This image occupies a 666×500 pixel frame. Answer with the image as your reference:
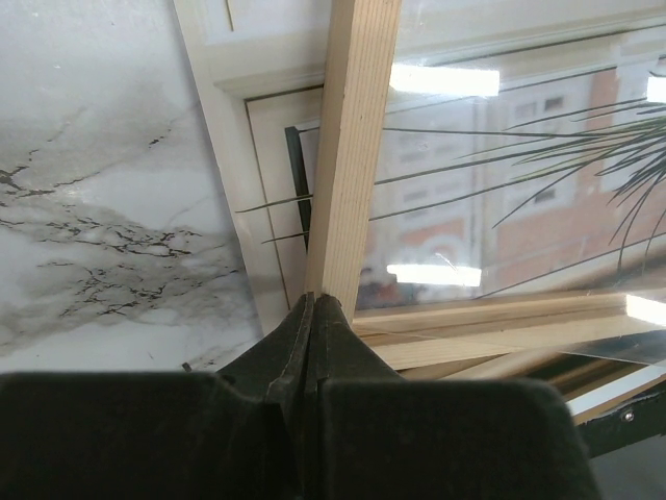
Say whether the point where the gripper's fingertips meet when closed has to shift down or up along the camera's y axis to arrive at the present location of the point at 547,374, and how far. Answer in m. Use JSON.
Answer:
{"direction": "down", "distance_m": 0.057}

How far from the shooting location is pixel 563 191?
197 millimetres

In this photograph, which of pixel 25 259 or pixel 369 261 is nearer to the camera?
pixel 25 259

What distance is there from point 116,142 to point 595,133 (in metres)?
0.202

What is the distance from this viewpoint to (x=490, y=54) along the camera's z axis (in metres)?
0.155

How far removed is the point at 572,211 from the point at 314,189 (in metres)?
0.138

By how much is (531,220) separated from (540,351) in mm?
93

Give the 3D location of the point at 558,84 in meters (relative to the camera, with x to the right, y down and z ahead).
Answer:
(0.094, -0.072, 0.171)

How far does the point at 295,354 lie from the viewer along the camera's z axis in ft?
0.291

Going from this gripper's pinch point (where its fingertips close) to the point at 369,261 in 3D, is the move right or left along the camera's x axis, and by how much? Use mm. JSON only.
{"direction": "right", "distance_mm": 21}

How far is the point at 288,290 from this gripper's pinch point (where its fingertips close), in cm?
2.8

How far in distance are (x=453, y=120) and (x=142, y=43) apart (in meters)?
0.113

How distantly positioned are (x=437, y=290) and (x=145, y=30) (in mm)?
155

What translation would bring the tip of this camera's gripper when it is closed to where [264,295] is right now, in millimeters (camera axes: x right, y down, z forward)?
(-23, -2, 21)

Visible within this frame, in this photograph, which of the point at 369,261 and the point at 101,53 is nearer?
the point at 101,53

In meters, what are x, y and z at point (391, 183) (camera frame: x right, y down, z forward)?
(0.023, -0.029, 0.164)

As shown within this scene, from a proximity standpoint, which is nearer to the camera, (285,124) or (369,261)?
(285,124)

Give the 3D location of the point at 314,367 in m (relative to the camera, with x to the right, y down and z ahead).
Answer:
(-0.004, 0.023, 0.082)

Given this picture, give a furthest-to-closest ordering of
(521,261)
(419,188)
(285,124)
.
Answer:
(521,261), (419,188), (285,124)

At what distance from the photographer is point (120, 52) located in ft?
0.396

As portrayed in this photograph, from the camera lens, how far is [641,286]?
249mm

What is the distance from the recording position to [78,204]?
13.4 cm

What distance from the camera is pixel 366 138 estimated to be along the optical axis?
0.133m

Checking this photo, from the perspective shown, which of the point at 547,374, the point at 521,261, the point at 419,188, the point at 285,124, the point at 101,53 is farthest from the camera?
the point at 547,374

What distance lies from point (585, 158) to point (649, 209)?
67 mm

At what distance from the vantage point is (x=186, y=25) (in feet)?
0.401

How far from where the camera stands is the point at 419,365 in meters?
0.181
